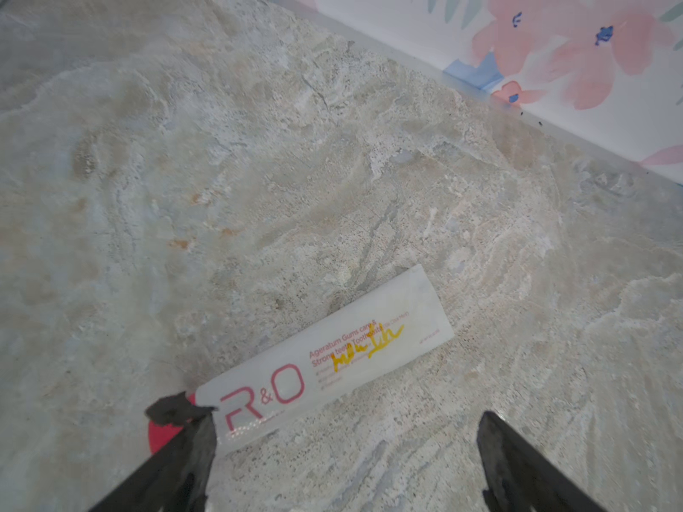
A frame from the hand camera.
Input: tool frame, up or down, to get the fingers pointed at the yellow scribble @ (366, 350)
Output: down
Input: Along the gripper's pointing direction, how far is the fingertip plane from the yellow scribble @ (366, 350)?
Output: approximately 5.4 cm
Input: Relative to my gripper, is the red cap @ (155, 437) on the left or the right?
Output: left
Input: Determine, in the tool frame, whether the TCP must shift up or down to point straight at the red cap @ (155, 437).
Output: down
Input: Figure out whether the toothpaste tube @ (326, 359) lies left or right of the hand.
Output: left
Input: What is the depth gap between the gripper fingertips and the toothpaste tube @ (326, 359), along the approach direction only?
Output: approximately 4.4 cm
